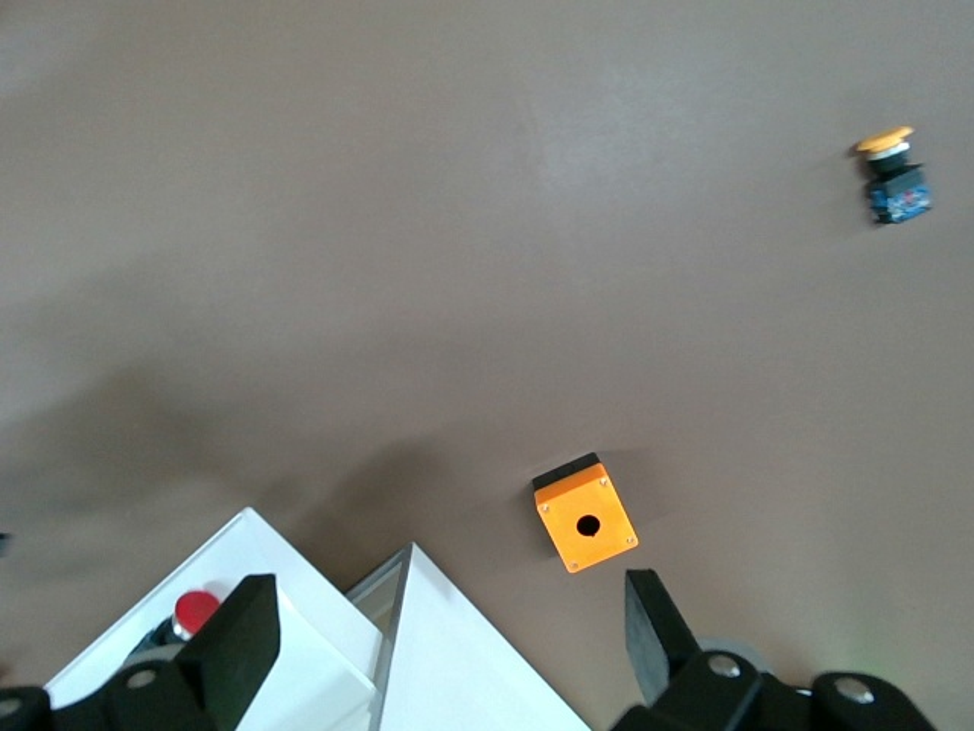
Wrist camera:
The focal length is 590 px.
<question>Between the orange box and the red button, which is at greater depth?</question>
<answer>I'd go with the orange box.</answer>
<question>I need the width of the orange box.</question>
<answer>0.072 metres or so.</answer>
<question>Next, the distance between the red button at 198,605 and the orange box at 580,506.</question>
<answer>Around 0.323 metres, point to point.</answer>
